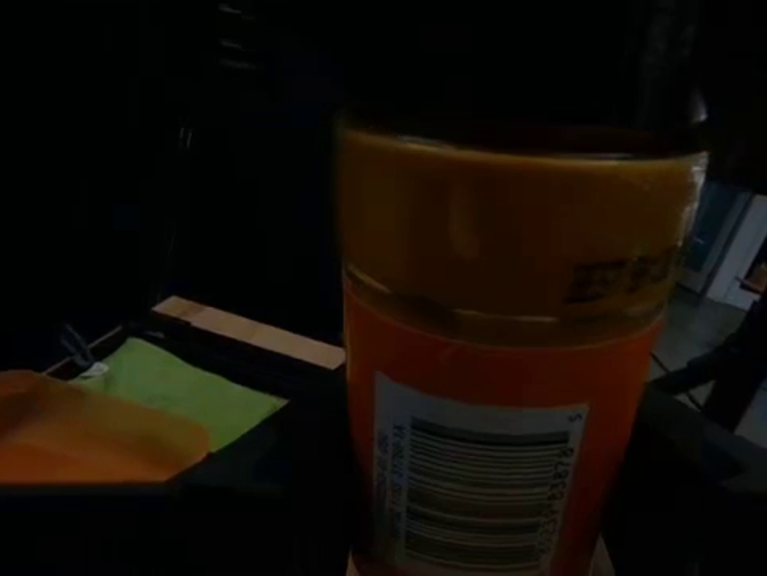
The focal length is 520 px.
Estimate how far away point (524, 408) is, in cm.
6.5
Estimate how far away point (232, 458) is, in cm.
6.3
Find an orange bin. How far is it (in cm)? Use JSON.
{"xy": [31, 431], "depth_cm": 45.7}
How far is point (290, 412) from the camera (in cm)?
7.6
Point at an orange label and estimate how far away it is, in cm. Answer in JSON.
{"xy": [492, 424], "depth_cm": 6.6}
